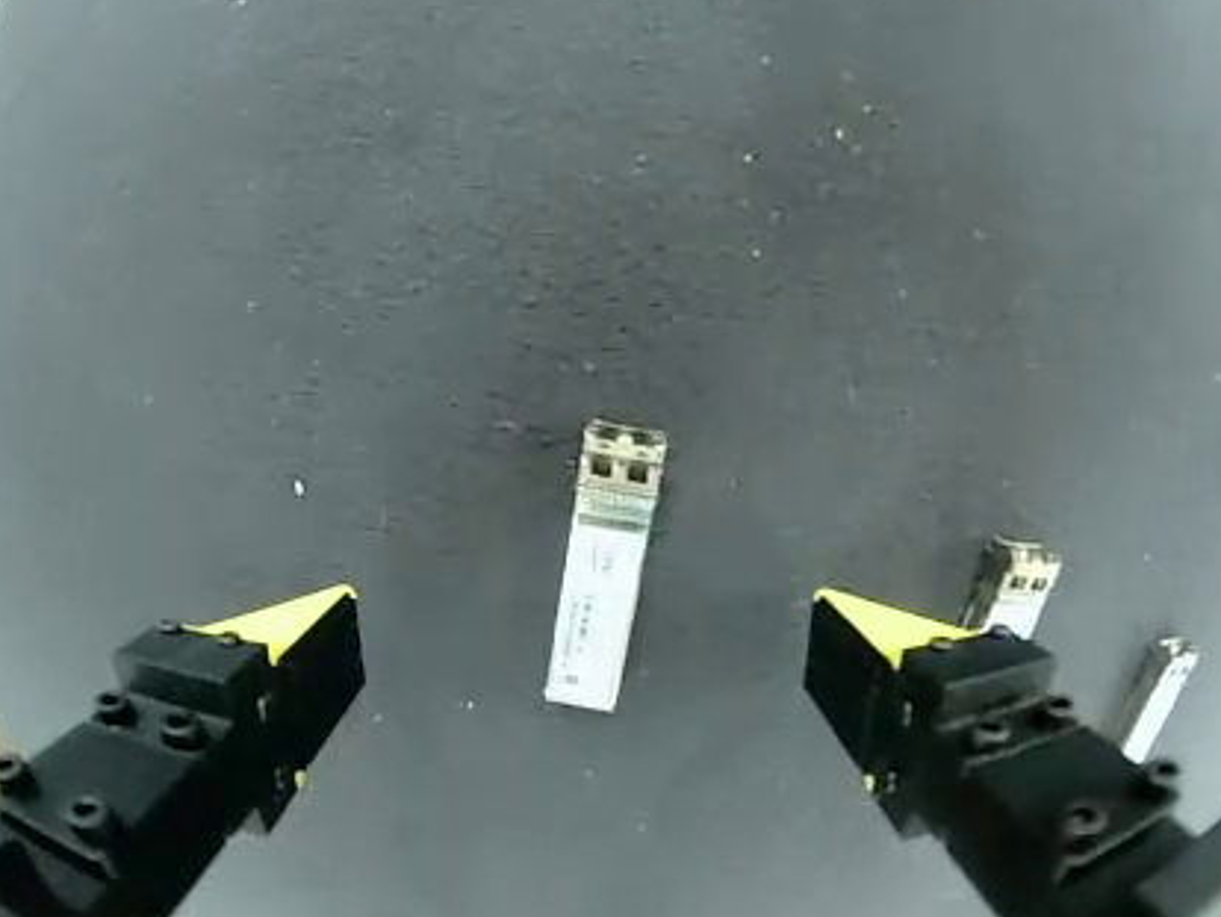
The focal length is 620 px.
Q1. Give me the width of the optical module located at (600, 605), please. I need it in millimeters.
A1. 14 mm

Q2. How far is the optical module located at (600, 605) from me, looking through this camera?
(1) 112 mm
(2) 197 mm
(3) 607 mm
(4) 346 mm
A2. 1

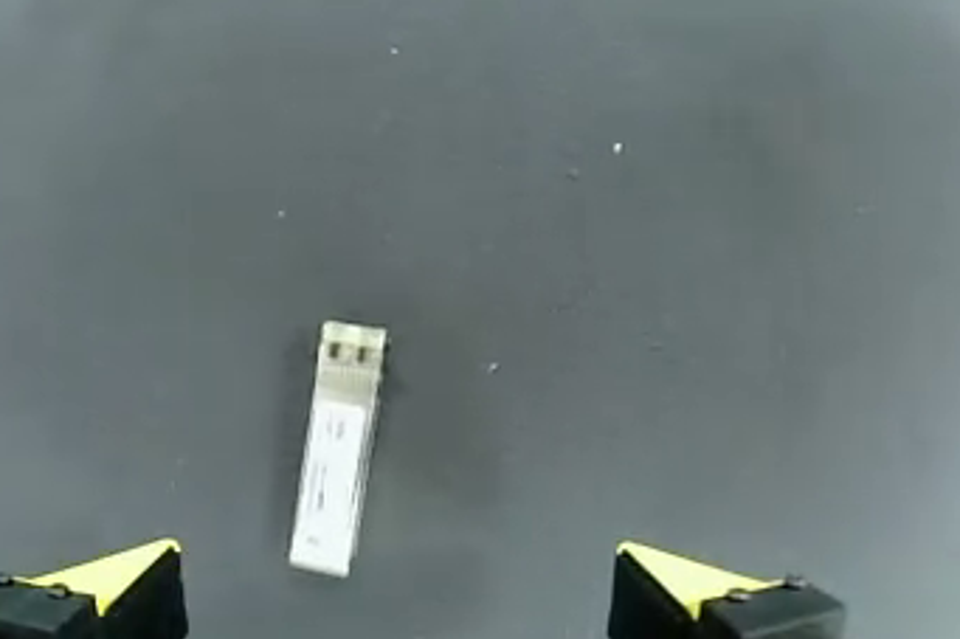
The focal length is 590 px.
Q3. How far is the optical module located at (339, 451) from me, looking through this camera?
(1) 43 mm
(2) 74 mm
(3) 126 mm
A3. 3

